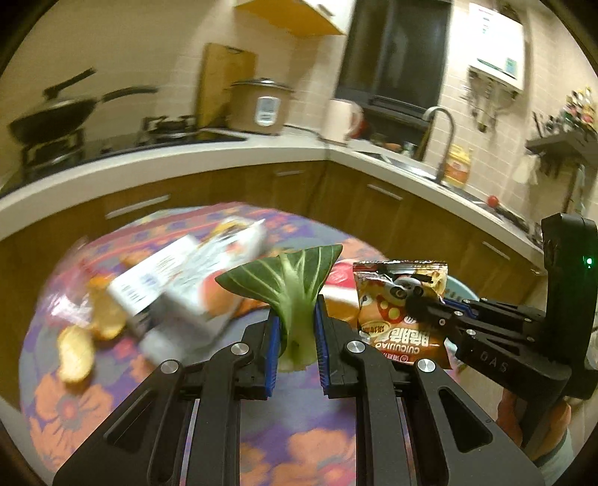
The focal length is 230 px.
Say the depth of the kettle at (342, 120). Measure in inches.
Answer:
about 38.4 inches
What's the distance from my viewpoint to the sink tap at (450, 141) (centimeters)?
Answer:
about 88.3 centimeters
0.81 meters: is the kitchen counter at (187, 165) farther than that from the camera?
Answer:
nope
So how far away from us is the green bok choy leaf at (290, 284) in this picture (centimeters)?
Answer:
about 10.8 centimeters
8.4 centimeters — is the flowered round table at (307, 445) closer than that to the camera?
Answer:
nope
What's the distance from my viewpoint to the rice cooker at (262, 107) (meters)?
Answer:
about 0.769 meters
